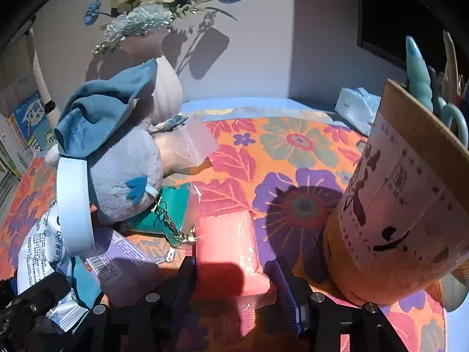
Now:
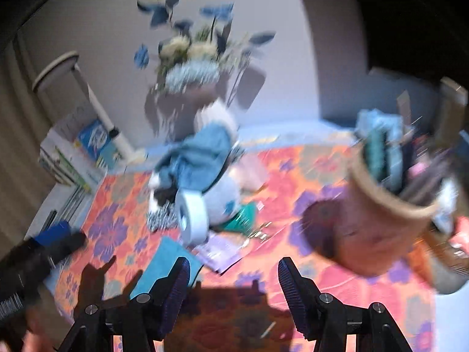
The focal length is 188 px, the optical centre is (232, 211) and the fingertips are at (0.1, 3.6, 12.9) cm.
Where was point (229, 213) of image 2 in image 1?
[136, 200]
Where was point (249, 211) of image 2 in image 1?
[178, 199]
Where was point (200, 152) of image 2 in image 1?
[103, 96]
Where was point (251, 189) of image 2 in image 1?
[188, 165]
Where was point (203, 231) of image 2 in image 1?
[80, 232]
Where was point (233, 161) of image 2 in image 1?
[170, 129]
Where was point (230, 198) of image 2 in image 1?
[136, 172]
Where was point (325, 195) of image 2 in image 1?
[301, 181]
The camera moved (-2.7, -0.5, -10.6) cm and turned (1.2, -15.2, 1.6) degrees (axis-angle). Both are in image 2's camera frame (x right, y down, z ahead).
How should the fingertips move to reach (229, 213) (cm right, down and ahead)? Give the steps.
In image 1: (136, 200)
Lens distortion: too large to triangulate
Depth ≈ 22.7 cm
Right of the camera = (x − centre x) × depth / focal length = (229 − 232) × 22.7 / 188 = -0.4 cm
Down from the camera = (y − centre y) × depth / focal length = (213 − 211) × 22.7 / 188 = 0.2 cm
Offset = (right, down, depth) − fingertips = (-0.4, 0.2, 22.7) − (0.1, 3.6, 12.9) = (-0.5, -3.4, 9.8) cm
Would closing now pinch that exact spot? no
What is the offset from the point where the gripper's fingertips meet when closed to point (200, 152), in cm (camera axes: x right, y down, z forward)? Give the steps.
In image 1: (103, 96)
Lens distortion: too large to triangulate
Depth ≈ 21.9 cm
Right of the camera ≈ -4.0 cm
Down from the camera ≈ -7.3 cm
Offset = (right, down, depth) − fingertips = (-4.0, -7.3, 21.9) − (0.1, 3.6, 12.9) = (-4.1, -10.9, 9.0) cm
Would closing now pinch that exact spot? no
